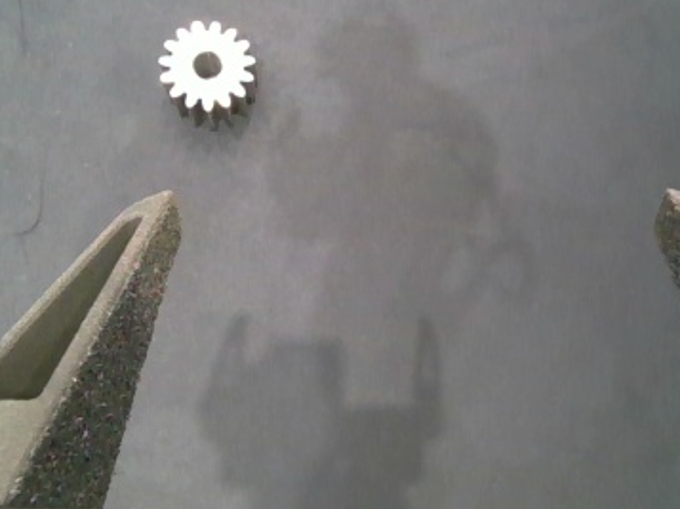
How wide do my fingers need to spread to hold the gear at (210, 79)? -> 4.7 cm
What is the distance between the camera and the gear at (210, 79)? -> 34.5 cm
